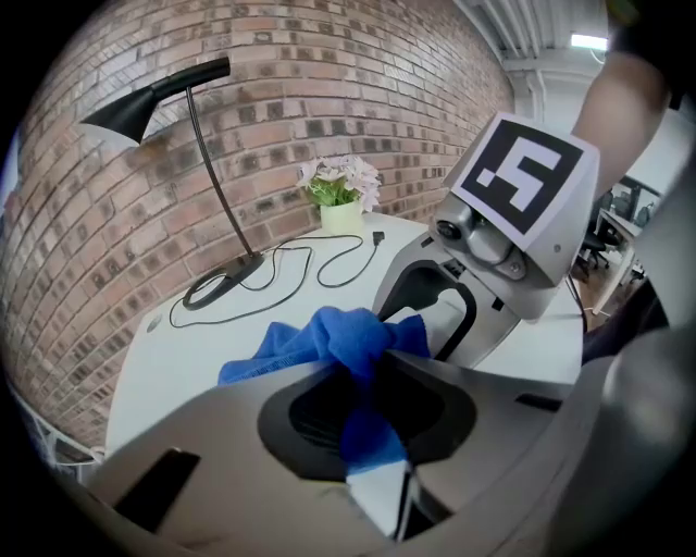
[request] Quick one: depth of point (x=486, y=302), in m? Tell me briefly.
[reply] From the viewpoint of this photo, point (x=486, y=302) is 0.087 m away.
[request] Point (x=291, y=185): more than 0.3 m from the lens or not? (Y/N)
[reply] Y
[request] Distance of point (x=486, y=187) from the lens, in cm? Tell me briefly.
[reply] Seen from the camera, point (x=486, y=187) lies at a depth of 7.0 cm.
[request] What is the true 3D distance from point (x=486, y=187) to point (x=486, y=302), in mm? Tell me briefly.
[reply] The distance of point (x=486, y=187) from point (x=486, y=302) is about 68 mm.
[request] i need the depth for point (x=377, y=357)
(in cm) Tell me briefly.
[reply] Along the camera's viewing axis, point (x=377, y=357) is 9.1 cm out.
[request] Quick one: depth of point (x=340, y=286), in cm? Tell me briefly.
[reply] The distance from the camera to point (x=340, y=286) is 24.9 cm.
